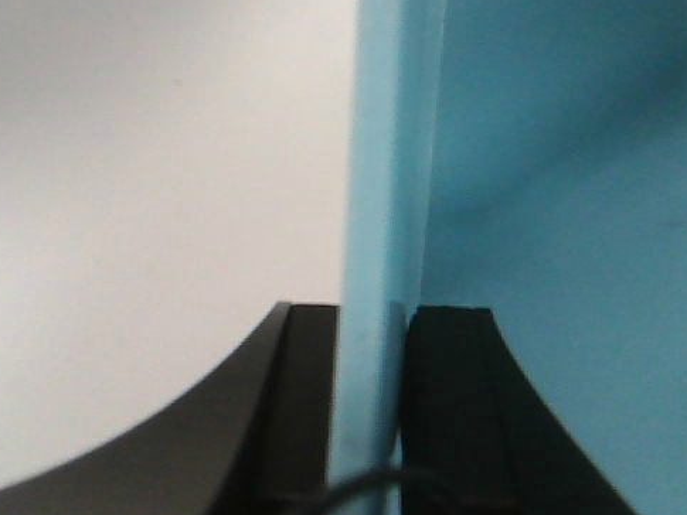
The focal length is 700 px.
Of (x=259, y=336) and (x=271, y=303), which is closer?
(x=259, y=336)

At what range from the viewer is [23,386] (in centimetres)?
31.3

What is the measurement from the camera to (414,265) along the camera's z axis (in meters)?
0.196

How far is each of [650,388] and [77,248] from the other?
234 mm

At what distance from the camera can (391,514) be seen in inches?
4.71

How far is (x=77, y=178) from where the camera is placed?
30.9 cm

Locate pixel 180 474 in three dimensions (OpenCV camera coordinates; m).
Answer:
(-0.015, 0.020, 0.067)

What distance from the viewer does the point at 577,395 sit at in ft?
0.649

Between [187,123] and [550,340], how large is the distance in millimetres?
181

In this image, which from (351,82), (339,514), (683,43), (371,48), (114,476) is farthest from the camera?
(351,82)

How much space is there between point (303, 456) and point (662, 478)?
0.148 metres

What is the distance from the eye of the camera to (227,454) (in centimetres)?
7.1

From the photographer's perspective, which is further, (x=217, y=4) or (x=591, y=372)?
(x=217, y=4)

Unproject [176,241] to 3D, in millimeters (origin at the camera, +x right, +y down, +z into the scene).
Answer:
(-71, -7, 300)

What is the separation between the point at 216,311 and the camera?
29.8 cm

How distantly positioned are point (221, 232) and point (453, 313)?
197 millimetres

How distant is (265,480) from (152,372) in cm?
23.9

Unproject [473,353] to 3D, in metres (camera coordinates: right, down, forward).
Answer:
(0.019, 0.014, 0.101)

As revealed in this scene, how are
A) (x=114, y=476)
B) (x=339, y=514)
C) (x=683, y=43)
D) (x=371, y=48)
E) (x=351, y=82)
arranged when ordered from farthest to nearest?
(x=351, y=82), (x=371, y=48), (x=683, y=43), (x=339, y=514), (x=114, y=476)

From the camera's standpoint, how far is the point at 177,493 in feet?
0.208

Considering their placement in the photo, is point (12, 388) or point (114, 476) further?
point (12, 388)

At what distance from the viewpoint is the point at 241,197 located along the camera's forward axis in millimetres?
295

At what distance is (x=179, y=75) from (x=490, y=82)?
159 millimetres
